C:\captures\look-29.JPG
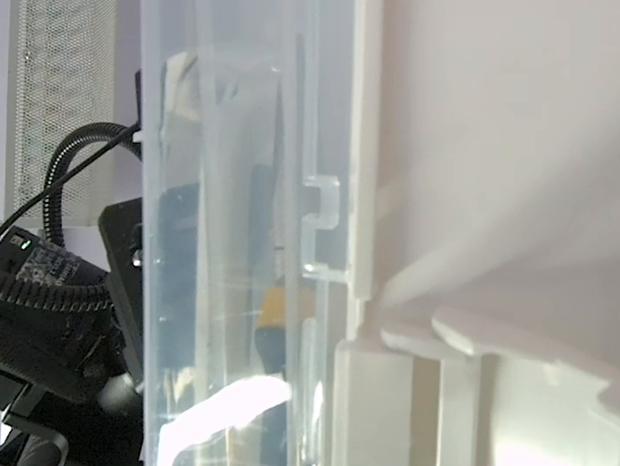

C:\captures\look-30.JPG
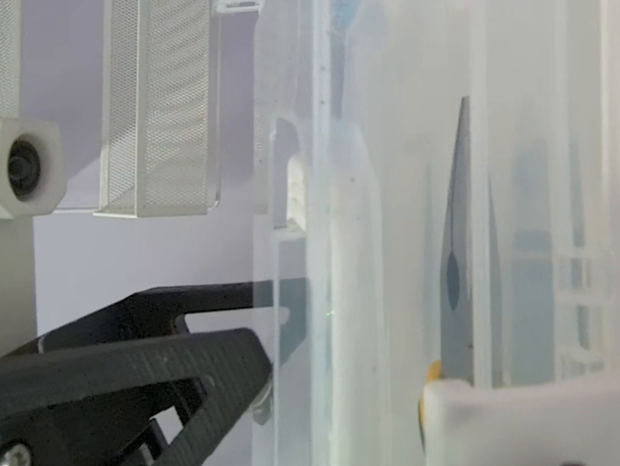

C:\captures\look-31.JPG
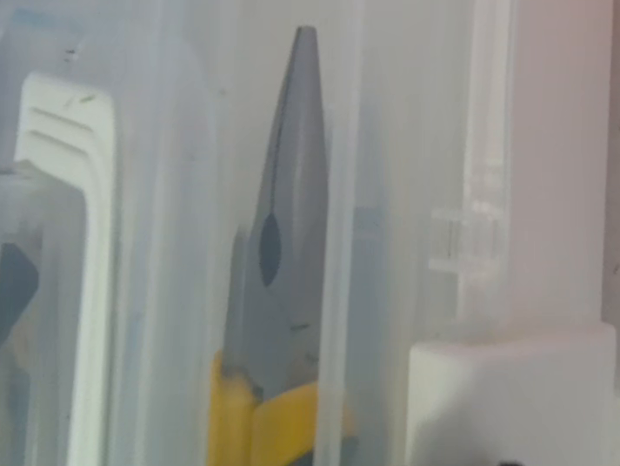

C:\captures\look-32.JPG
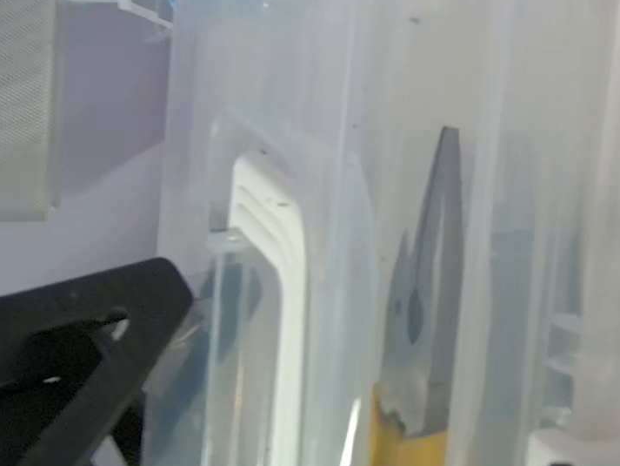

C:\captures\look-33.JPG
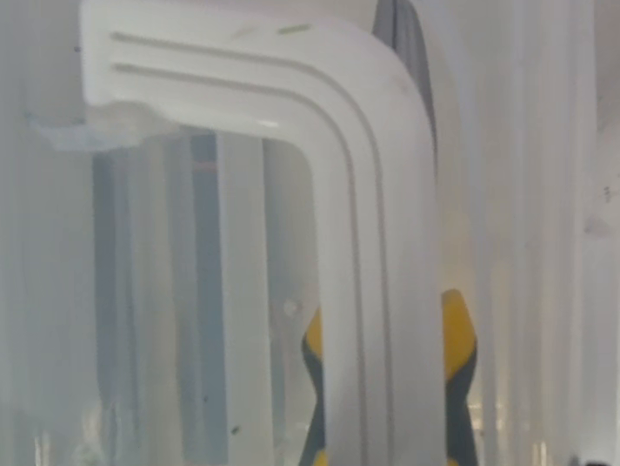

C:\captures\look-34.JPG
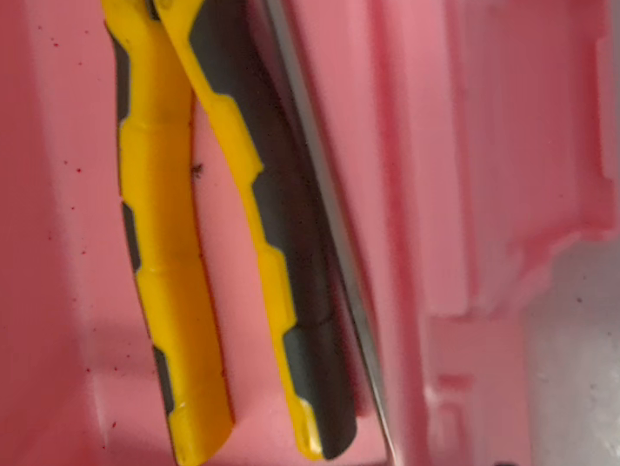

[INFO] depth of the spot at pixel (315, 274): 149 mm
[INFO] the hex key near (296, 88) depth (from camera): 147 mm
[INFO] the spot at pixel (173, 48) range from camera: 156 mm
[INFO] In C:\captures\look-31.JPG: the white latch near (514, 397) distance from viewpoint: 94 mm
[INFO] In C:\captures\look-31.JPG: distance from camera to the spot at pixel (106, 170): 124 mm
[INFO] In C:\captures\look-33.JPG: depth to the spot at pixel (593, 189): 188 mm
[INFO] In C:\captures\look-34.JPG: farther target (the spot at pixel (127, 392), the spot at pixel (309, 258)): The spot at pixel (127, 392)
